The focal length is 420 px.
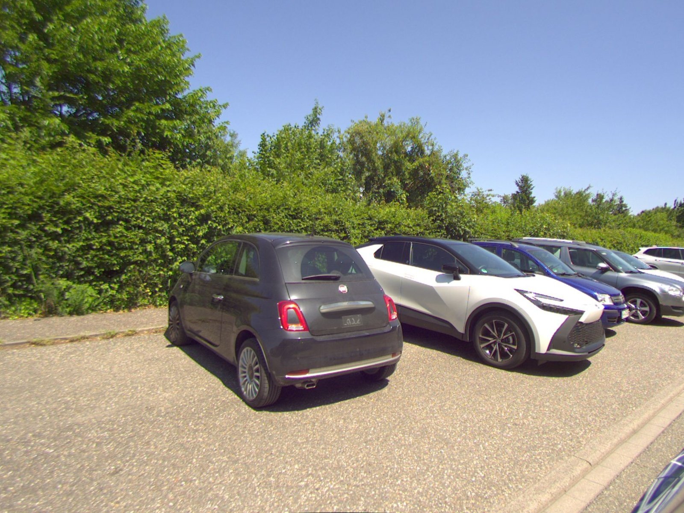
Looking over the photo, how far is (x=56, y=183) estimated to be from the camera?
6735 millimetres

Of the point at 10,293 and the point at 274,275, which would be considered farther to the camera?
the point at 10,293

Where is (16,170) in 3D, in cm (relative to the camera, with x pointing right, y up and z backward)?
(-519, 132, -676)

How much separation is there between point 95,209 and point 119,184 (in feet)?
2.51

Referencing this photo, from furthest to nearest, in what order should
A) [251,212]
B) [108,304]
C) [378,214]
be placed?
[378,214] > [251,212] > [108,304]

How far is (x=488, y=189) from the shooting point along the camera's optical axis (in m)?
18.5

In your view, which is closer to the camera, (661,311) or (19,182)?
(19,182)

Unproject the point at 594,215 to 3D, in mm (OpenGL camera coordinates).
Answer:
(16030, 2505, -26867)

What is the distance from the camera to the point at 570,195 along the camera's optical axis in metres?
29.4

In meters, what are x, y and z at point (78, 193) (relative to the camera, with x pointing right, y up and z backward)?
(-4.28, 0.98, -6.91)

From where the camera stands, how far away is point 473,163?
2179 cm

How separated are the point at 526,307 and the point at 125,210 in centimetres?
650

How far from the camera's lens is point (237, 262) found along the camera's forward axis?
4374 mm

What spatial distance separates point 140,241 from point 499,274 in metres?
5.95

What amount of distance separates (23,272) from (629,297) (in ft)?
33.0

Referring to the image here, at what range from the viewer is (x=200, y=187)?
8.32 metres

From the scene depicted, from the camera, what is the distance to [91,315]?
6694mm

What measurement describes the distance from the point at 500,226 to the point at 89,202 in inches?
496

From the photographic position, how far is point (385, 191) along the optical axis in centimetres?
1699

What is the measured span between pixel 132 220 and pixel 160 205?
0.53 metres

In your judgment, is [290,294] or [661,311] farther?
[661,311]

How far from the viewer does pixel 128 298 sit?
7365mm

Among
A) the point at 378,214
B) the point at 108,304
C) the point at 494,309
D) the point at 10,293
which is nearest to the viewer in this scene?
the point at 494,309
